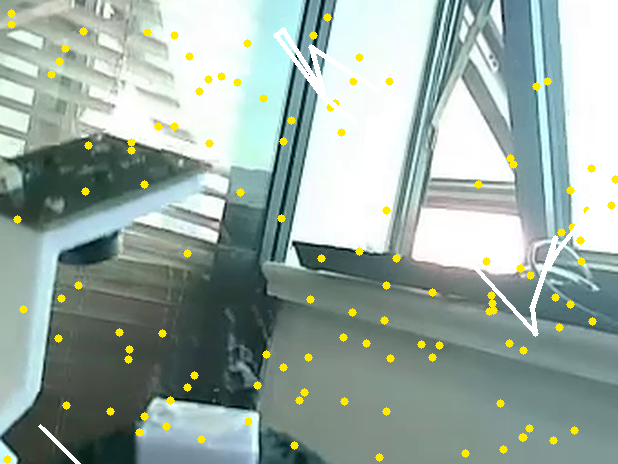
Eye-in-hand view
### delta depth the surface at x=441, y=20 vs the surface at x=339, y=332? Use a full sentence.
From the camera, the surface at x=441, y=20 is more distant than the surface at x=339, y=332 by 22.8 centimeters.

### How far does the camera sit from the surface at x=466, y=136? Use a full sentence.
The z-distance from the camera to the surface at x=466, y=136 is 102.5 centimeters.

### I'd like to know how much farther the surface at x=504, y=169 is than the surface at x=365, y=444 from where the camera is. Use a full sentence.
The distance from the camera to the surface at x=504, y=169 exceeds that to the surface at x=365, y=444 by 38.4 centimeters.

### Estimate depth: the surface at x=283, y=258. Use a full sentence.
Relative to the camera, the surface at x=283, y=258 sits at a depth of 80.4 centimeters.

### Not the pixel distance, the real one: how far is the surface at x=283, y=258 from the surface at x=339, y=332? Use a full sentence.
Measured in 3D, the distance from the surface at x=283, y=258 to the surface at x=339, y=332 is 12.7 centimeters.

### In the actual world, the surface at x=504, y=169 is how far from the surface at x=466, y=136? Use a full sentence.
From the surface at x=504, y=169 to the surface at x=466, y=136 it is 6.7 centimeters.

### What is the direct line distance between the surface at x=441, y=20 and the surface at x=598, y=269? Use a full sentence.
The straight-line distance between the surface at x=441, y=20 and the surface at x=598, y=269 is 32.0 centimeters.

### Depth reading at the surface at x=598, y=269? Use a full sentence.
The camera sees the surface at x=598, y=269 at a depth of 91.5 centimeters.

